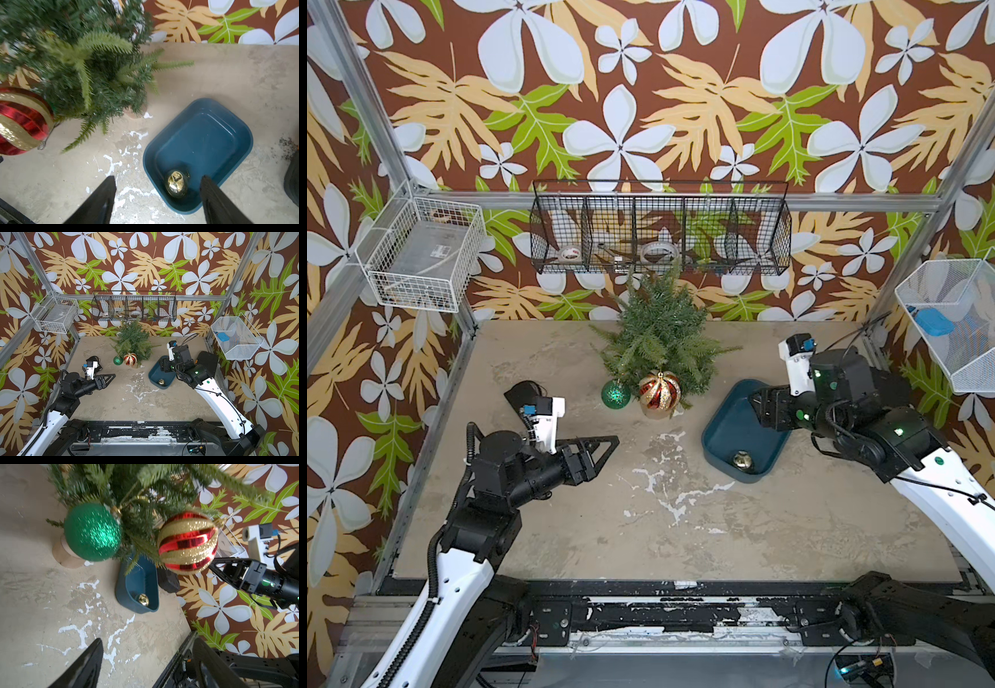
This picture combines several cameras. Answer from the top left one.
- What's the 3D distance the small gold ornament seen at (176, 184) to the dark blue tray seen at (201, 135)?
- Looks like 14.4 cm.
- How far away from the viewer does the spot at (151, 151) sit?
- 33.7 cm or so.
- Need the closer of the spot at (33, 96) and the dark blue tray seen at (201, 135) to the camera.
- The spot at (33, 96) is in front.
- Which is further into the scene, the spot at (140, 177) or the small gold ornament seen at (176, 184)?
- The spot at (140, 177), I'd say.
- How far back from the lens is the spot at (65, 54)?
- Maybe 16.5 cm.
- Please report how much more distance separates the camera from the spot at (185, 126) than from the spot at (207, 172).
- I'd say 5.9 cm.
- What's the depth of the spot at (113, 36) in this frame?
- Roughly 15.2 cm.
